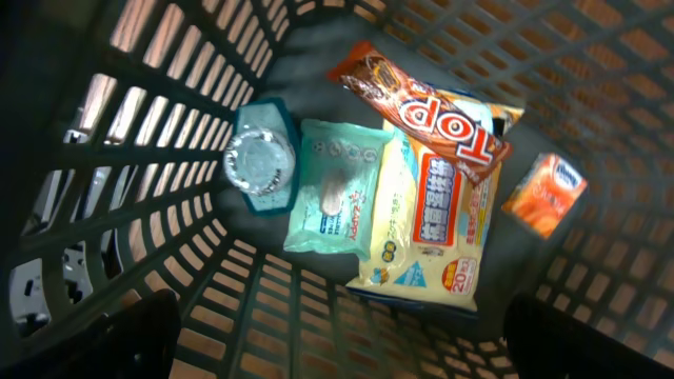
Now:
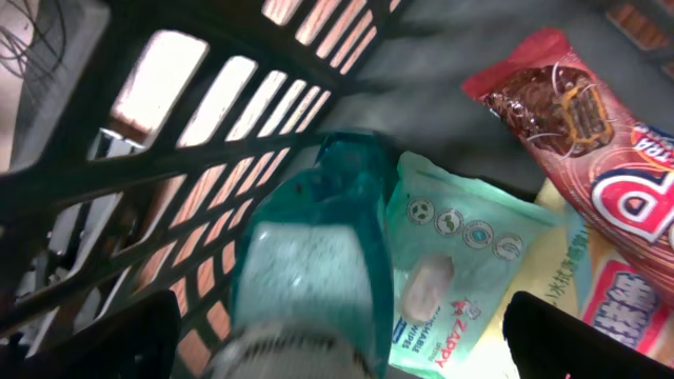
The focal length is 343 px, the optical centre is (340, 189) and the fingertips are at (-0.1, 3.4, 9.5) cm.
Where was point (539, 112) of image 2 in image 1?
[365, 80]
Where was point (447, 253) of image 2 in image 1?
[339, 167]
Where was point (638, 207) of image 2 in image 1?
[421, 116]
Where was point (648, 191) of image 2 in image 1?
[422, 108]
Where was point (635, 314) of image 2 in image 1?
[445, 180]
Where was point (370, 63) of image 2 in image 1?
[272, 72]
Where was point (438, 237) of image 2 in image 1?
[332, 159]
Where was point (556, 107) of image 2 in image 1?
[372, 76]
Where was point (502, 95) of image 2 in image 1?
[346, 75]
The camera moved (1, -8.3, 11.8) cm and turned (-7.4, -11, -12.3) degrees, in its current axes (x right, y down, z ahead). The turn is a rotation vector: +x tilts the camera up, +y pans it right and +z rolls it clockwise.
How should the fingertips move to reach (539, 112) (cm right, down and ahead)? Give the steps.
Match in image 1: (365, 80)
Lens distortion: small
Corrected for the turn = (365, 80) rotated by (7.4, 11, 12.3) degrees = (466, 40)
Shift in x = 466 - 539 = -73 px
Pixels from centre = 466 - 340 = 126 px
Depth = (focal length · move right - pixels from centre · move ahead) / shift = (343 · 1 - 126 · 11.8) / (-73) = (343 - 1486.8) / (-73) = -1143.8 / (-73) = 15.7 cm
Right of the camera = (x - centre x) · depth / focal length = (539 - 340) · 15.7 / 343 = 9.1 cm
Down from the camera = (y - centre y) · depth / focal length = (112 - 189) · 15.7 / 343 = -3.5 cm
From the fingertips = (right, down, depth) - fingertips = (9.1, -3.5, 15.7) - (-0.1, 3.4, 9.5) = (9.2, -6.9, 6.2) cm
Would closing now pinch that exact spot? no
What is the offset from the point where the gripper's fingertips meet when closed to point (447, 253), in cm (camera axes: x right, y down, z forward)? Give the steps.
Match in image 1: (339, 167)
Lens distortion: small
Corrected for the turn = (339, 167) rotated by (7.4, 11, 12.3) degrees = (416, 129)
Shift in y = 129 - 253 = -124 px
Pixels from centre = 129 - 189 = -60 px
Depth = (focal length · move down - pixels from centre · move ahead) / shift = (343 · (-8.3) - (-60) · 11.8) / (-124) = (-2846.9 - (-708)) / (-124) = -2138.9 / (-124) = 17.2 cm
Right of the camera = (x - centre x) · depth / focal length = (447 - 340) · 17.2 / 343 = 5.4 cm
Down from the camera = (y - centre y) · depth / focal length = (253 - 189) · 17.2 / 343 = 3.2 cm
From the fingertips = (right, down, depth) - fingertips = (5.4, 3.2, 17.2) - (-0.1, 3.4, 9.5) = (5.5, -0.2, 7.7) cm
Would closing now pinch that exact spot? no
